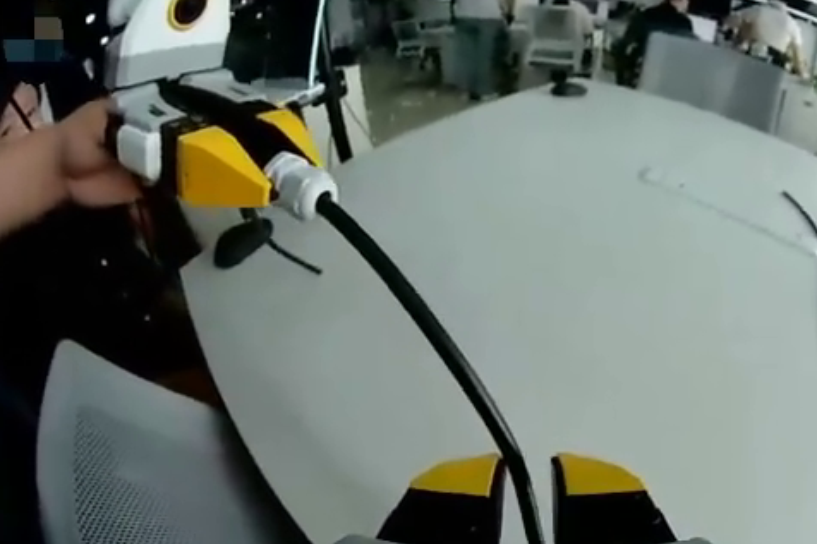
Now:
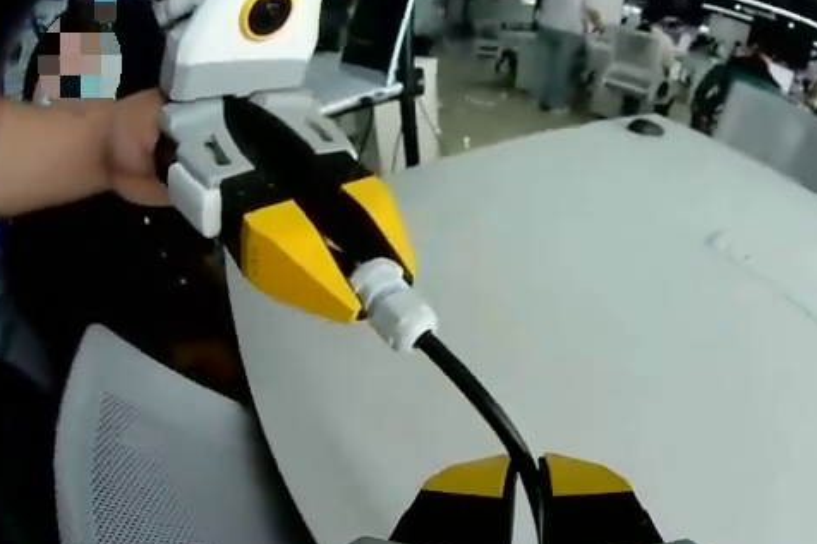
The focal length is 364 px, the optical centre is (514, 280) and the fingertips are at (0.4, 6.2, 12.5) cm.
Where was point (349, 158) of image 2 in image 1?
[263, 103]
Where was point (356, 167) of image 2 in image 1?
[269, 106]
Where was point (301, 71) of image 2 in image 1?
[221, 52]
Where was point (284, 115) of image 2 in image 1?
[208, 86]
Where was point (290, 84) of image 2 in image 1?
[213, 66]
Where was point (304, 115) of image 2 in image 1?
[225, 84]
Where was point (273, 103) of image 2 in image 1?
[199, 80]
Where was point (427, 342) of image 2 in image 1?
[337, 219]
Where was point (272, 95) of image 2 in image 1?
[197, 75]
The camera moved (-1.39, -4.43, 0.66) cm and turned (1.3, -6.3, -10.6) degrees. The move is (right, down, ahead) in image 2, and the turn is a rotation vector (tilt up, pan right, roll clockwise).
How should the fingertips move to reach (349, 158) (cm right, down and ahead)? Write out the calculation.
Match in image 1: (263, 103)
Lens distortion: too large to triangulate
Estimated depth ≈ 13.7 cm
Right of the camera ≈ -7.0 cm
Down from the camera ≈ -5.2 cm
Offset = (right, down, depth) - fingertips = (-7.0, -5.2, 13.7) - (0.4, 6.2, 12.5) = (-7.4, -11.4, 1.2) cm
Between the fingers? no
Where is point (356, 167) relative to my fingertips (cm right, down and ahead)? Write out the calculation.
Match in image 1: (269, 106)
Lens distortion: too large to triangulate
Estimated depth ≈ 13.6 cm
Right of the camera ≈ -6.6 cm
Down from the camera ≈ -4.7 cm
Offset = (right, down, depth) - fingertips = (-6.6, -4.7, 13.6) - (0.4, 6.2, 12.5) = (-7.0, -10.9, 1.1) cm
Between the fingers? no
